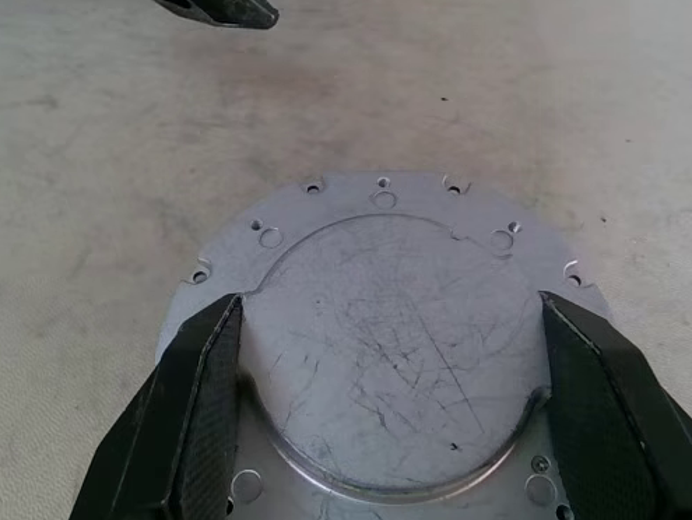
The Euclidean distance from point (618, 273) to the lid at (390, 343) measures 3.0 inches.
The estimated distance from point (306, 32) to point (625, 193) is 4.7 inches.
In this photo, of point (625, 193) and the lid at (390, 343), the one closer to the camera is the lid at (390, 343).
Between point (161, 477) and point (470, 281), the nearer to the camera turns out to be point (161, 477).
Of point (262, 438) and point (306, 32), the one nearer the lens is point (262, 438).
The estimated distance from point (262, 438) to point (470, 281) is 1.9 inches.
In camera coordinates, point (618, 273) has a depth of 5.6 inches.
